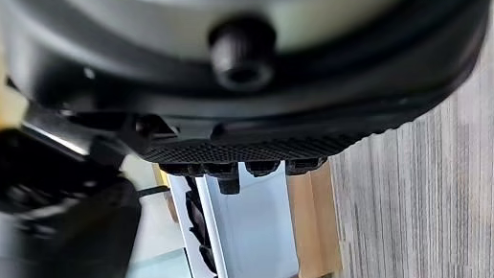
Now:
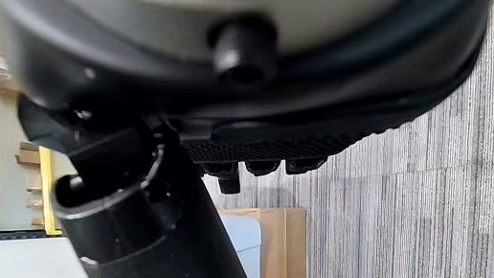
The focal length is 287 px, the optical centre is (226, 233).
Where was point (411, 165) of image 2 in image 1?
hidden
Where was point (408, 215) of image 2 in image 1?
hidden
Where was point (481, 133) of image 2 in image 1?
hidden
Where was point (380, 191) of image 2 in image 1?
hidden
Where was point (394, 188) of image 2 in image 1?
hidden
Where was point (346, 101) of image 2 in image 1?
on the gripper
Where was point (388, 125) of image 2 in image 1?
on the gripper
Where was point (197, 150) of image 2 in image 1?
on the gripper
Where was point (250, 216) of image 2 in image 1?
hidden
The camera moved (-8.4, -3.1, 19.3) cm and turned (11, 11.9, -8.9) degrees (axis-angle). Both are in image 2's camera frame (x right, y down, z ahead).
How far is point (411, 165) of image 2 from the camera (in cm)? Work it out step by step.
Match in image 1: hidden, so can't triangulate
Depth ≈ 60.3 cm
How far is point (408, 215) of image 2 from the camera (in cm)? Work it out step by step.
Match in image 1: hidden, so can't triangulate
Depth ≈ 61.4 cm
